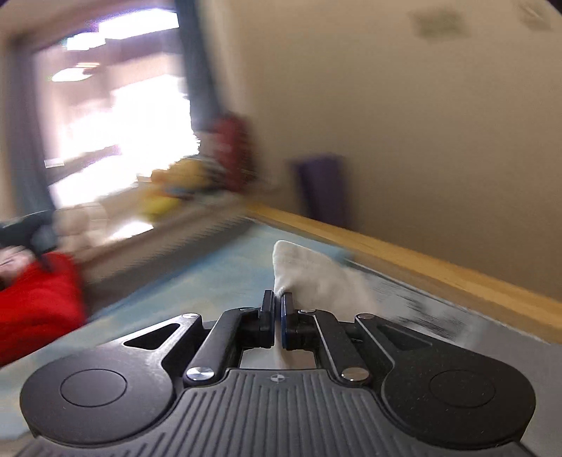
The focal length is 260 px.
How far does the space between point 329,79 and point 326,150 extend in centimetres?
35.0

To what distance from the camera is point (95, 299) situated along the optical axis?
30.77 inches

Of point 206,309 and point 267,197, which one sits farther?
point 267,197

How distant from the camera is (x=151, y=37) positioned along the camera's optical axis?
1450mm

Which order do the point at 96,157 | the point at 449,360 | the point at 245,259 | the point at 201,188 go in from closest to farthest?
the point at 449,360, the point at 245,259, the point at 201,188, the point at 96,157

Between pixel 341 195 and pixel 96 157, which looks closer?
pixel 341 195

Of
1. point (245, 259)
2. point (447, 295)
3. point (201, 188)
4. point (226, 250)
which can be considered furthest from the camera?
point (201, 188)

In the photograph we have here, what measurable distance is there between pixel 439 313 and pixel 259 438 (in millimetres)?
569

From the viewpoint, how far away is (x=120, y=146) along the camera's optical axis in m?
1.619

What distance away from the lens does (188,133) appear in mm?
1703

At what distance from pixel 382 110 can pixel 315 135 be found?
16.02 inches

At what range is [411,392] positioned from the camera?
47mm

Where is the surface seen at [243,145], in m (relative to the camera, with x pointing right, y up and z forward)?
(-0.167, 0.426, 1.196)

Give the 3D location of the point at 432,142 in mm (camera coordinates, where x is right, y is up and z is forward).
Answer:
(547, 332, 781)

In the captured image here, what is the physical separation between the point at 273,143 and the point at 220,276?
29.75 inches

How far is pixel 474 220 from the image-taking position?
2.436 ft

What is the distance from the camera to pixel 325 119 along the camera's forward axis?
1.138 m

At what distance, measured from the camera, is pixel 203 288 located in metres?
0.737

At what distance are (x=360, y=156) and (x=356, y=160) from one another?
35mm

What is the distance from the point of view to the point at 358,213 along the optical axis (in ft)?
3.947

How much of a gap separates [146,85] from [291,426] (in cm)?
217.7

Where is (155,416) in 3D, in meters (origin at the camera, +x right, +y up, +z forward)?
(-0.025, -0.037, 0.040)

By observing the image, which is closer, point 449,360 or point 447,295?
point 449,360
